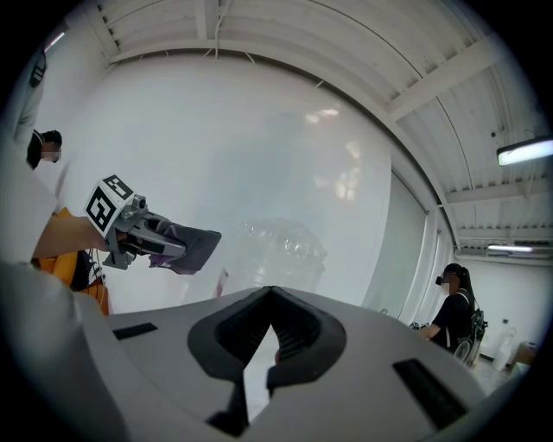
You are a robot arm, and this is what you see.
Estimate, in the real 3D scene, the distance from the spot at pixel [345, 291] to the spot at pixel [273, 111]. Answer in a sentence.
Measured in 3D, the distance from the spot at pixel [345, 291] to the spot at pixel [273, 111] is 131.9cm.

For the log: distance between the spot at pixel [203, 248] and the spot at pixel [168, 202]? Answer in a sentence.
In the real scene, the spot at pixel [203, 248] and the spot at pixel [168, 202] are separated by 57.4cm, point to point.

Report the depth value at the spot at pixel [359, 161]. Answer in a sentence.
The photo places the spot at pixel [359, 161] at a depth of 86.4cm.

